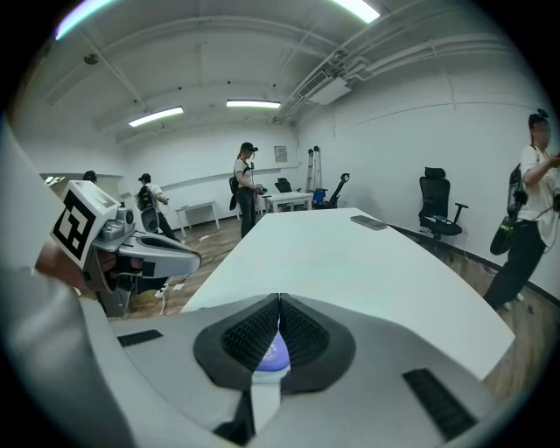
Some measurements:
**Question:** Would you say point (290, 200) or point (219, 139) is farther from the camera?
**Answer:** point (219, 139)

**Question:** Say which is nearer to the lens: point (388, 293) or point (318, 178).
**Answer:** point (388, 293)

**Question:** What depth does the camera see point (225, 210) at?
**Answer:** 4.14 metres

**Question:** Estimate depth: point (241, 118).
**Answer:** 3.27 metres

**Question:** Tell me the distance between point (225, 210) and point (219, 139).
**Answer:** 2.26 metres

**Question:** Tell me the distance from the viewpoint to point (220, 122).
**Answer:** 3.20 metres

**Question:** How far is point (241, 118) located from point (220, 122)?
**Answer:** 0.63 metres

